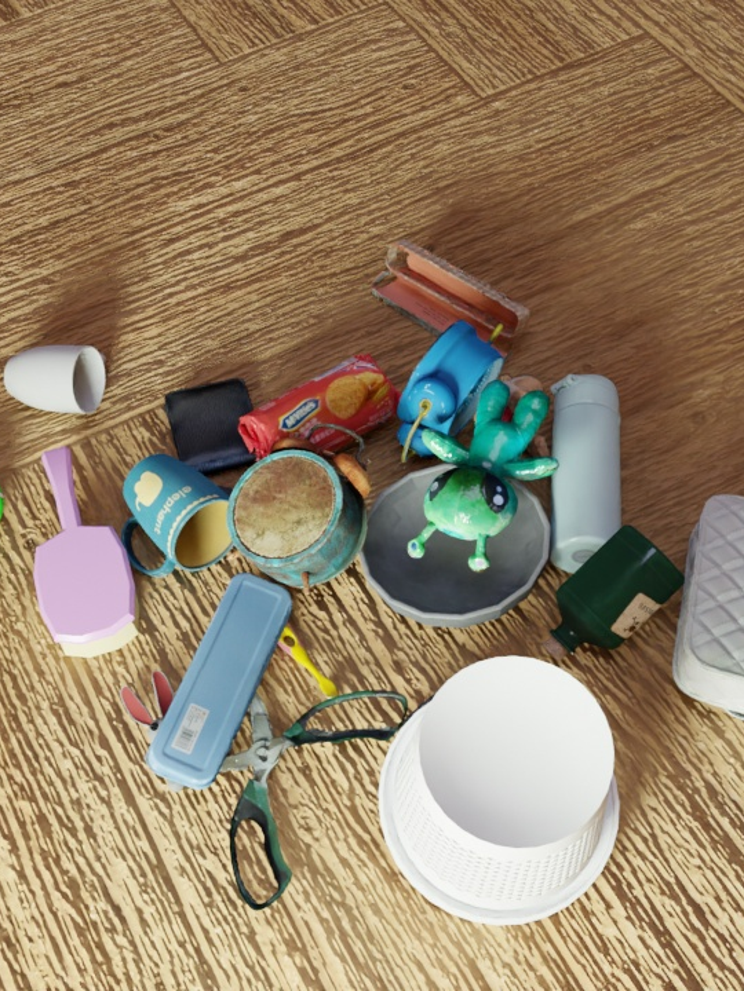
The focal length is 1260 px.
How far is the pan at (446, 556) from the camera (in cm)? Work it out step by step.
Edge pixels: (359, 550), (551, 550)
Actual size ≈ 18.4 cm
Apparent size = 551 - 359 = 192 px
Depth = focal length × actual size / apparent size = 1260 × 18.4 / 192 = 120.8 cm
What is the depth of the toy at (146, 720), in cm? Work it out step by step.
Edge pixels: (126, 684), (179, 791)
Actual size ≈ 10.5 cm
Apparent size = √((179 - 126)² + (791 - 684)²) = 119 px
Depth = focal length × actual size / apparent size = 1260 × 10.5 / 119 = 111.2 cm
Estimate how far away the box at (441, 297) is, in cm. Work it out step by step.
Edge pixels: (385, 256), (517, 333)
Actual size ≈ 16.6 cm
Apparent size = √((517 - 385)² + (333 - 256)²) = 153 px
Depth = focal length × actual size / apparent size = 1260 × 16.6 / 153 = 136.7 cm
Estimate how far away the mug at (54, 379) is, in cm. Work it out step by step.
Edge pixels: (2, 378), (106, 378)
Actual size ≈ 11.1 cm
Apparent size = 106 - 2 = 104 px
Depth = focal length × actual size / apparent size = 1260 × 11.1 / 104 = 134.5 cm
